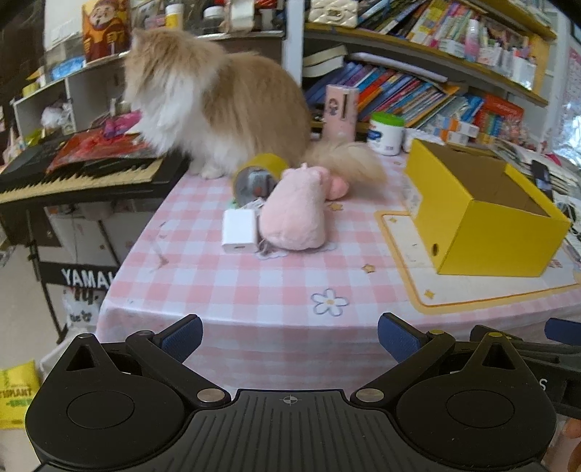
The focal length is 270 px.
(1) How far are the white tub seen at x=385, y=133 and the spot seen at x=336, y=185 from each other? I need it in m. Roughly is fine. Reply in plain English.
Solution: The direct distance between the white tub seen at x=385, y=133 and the spot seen at x=336, y=185 works out to 0.32 metres.
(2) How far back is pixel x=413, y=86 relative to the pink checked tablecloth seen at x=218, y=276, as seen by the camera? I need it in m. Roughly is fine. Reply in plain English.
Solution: The camera's distance to pixel x=413, y=86 is greater than its distance to the pink checked tablecloth seen at x=218, y=276 by 0.36 metres.
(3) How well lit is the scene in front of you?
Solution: It is brightly and fairly evenly lit.
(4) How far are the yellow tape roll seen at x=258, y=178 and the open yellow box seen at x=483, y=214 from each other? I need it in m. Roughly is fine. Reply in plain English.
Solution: The straight-line distance between the yellow tape roll seen at x=258, y=178 and the open yellow box seen at x=483, y=214 is 0.30 metres.
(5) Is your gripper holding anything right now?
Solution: No, the black jaws are open and empty.
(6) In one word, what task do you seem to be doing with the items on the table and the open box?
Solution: Tidying
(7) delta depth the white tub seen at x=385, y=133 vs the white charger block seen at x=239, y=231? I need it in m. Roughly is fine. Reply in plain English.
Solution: The white tub seen at x=385, y=133 is farther from the camera than the white charger block seen at x=239, y=231 by 0.28 metres.
